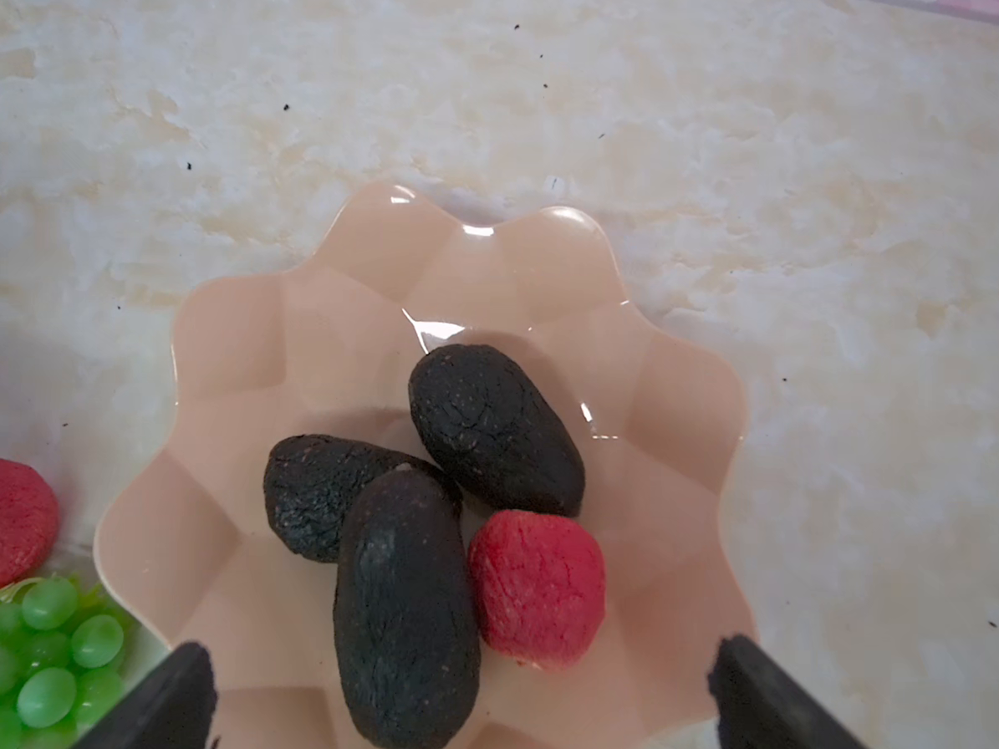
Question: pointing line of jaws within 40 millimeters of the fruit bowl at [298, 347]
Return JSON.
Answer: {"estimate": false}

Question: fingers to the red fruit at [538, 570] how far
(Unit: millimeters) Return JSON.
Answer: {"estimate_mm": 114}

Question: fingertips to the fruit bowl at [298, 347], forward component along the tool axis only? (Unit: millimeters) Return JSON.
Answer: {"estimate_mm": 184}

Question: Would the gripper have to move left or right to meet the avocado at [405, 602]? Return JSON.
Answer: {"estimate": "left"}

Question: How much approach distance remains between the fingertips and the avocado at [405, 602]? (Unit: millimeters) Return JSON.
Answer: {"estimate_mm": 70}

